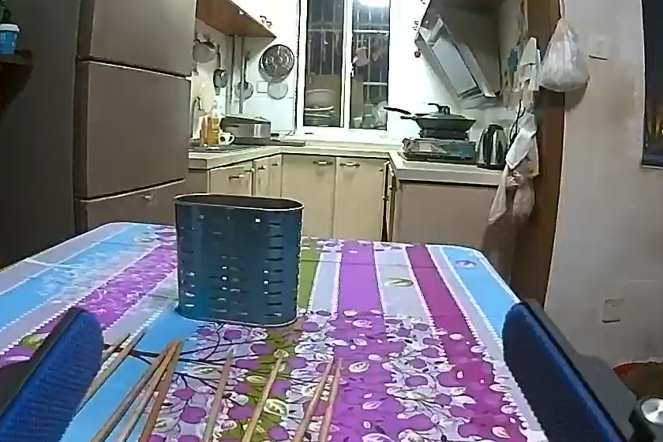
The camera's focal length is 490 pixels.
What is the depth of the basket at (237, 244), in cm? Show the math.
True size: about 14.0 cm
Edges: (177, 256), (297, 263)
Size in pixels = sqrt((297 - 177)^2 + (263 - 256)^2) = 120 px
Depth = focal length * true size / size in pixels = 490 * 14.0 / 120 = 57.2 cm
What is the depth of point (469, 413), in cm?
36.2
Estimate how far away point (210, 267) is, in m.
0.539
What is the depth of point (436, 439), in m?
0.329
